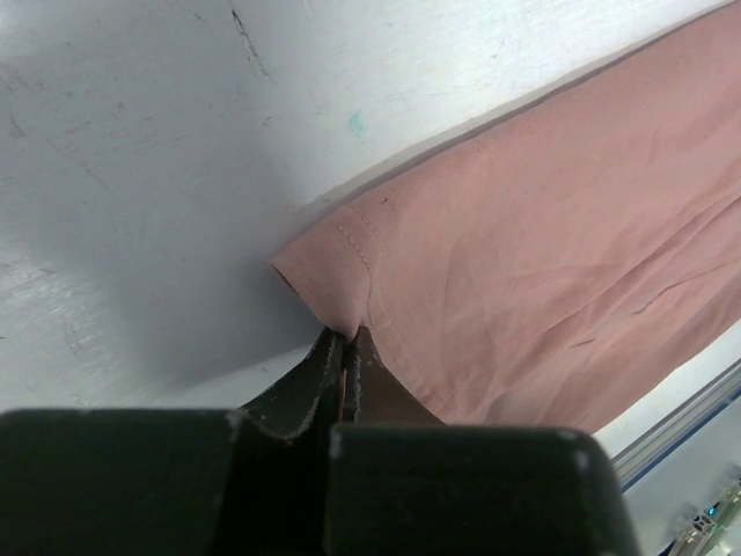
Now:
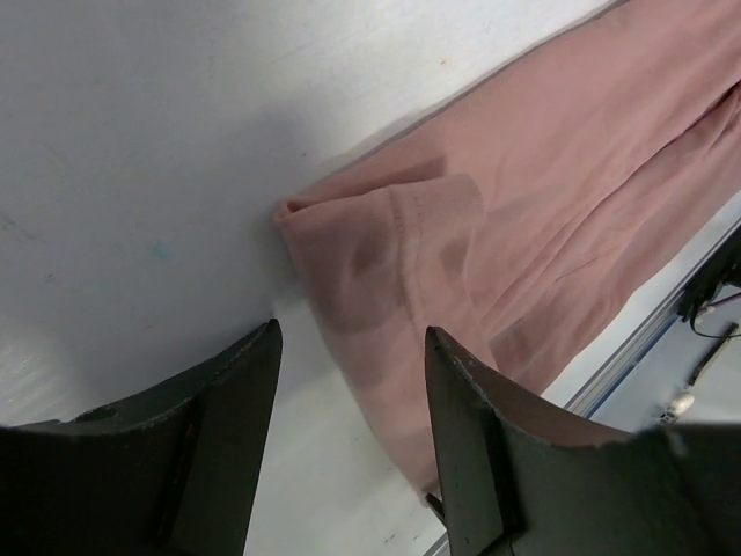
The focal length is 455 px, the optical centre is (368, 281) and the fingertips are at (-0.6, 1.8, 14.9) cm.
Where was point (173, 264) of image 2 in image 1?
[364, 138]
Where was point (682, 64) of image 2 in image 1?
out of view
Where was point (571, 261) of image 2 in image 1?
[697, 263]
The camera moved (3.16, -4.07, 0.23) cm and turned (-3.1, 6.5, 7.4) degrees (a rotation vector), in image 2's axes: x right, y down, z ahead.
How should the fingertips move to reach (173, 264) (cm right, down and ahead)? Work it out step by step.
Match in image 1: (364, 138)
Lens distortion: small
Corrected for the turn = (364, 138) rotated by (3.1, -6.5, -7.4) degrees = (291, 114)
Shift in y = 114 - 264 = -150 px
Pixels from centre = 114 - 281 = -167 px
Depth = (focal length · move down - pixels from centre · move ahead) / shift = (455 · (-4.07) - (-167) · 0.23) / (-150) = (-1851.85 - (-38.41)) / (-150) = -1813.44 / (-150) = 12.1 cm
Right of the camera = (x - centre x) · depth / focal length = (173 - 368) · 12.1 / 455 = -5.2 cm
Down from the camera = (y - centre y) · depth / focal length = (264 - 281) · 12.1 / 455 = -0.5 cm
From the fingertips = (right, down, depth) - fingertips = (-5.2, -0.5, 12.1) - (-0.6, 1.8, 14.9) = (-4.6, -2.3, -2.8) cm
Is that point where the fingertips would close? no
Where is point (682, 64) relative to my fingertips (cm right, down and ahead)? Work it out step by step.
Match in image 1: out of view, so can't triangulate
Estimated depth ≈ 22.0 cm
Right of the camera ≈ 15.4 cm
Down from the camera ≈ -10.6 cm
From the fingertips = (right, down, depth) - fingertips = (15.4, -10.6, 22.0) - (-0.6, 1.8, 14.9) = (16.0, -12.4, 7.1) cm
Is that point where the fingertips would close? no
